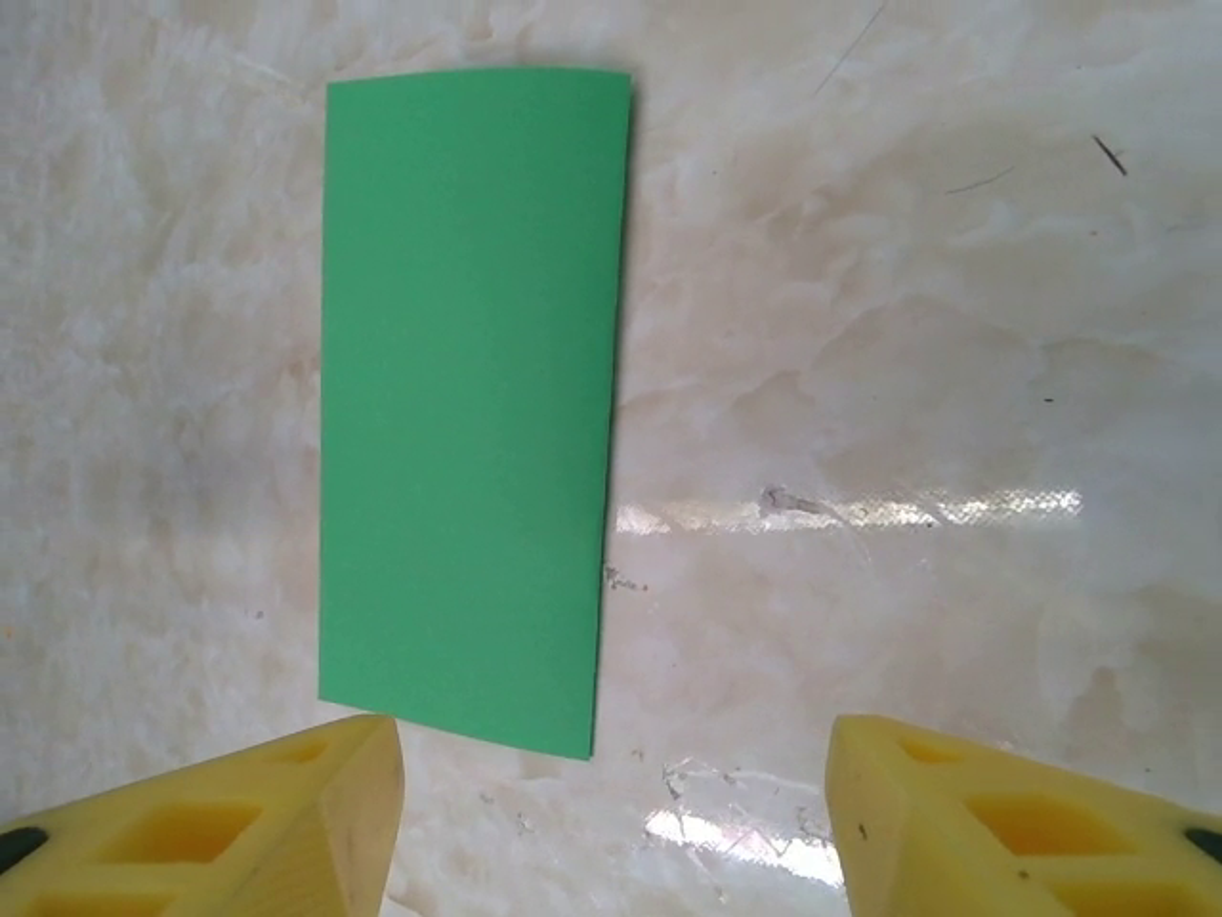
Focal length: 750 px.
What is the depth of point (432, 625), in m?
0.24
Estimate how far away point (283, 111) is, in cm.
31.0
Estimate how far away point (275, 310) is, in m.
0.31
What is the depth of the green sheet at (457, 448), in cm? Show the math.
Real span ≈ 20.0 cm
Opposite edges: (441, 726), (480, 72)
Span in the image = √((480 − 441)² + (726 − 72)²) = 655 px
Depth = focal length × real span ÷ span in the image = 750 × 20.0 ÷ 655 = 22.9 cm
